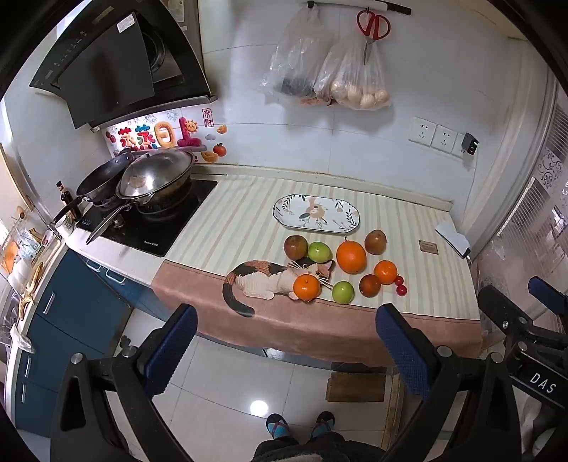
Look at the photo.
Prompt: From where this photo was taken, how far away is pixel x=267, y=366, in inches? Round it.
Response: Pixel x=267, y=366 sits about 41 inches away.

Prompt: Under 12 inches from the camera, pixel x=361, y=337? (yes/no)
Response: No

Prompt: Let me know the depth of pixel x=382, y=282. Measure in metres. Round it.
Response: It's about 0.52 metres away.

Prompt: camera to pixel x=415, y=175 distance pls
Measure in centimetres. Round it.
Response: Somewhere near 68 centimetres.

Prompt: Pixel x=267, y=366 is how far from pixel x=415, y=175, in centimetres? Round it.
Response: roughly 117 centimetres

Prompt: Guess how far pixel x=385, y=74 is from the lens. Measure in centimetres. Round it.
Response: The depth is 43 centimetres.

